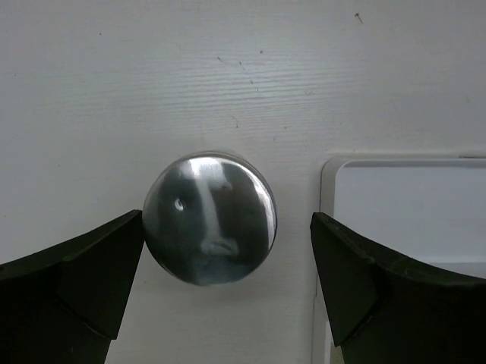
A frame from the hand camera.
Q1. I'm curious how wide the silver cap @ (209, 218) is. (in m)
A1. About 0.057 meters, judging by the image.

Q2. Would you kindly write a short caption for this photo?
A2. A shiny, round silver object sits between a gripper's jaws, beside a pale tray.

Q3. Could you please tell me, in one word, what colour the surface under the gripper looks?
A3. White

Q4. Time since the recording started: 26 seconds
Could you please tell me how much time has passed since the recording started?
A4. 26 seconds have passed since the recording started.

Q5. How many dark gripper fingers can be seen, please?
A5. There are two dark gripper fingers in view.

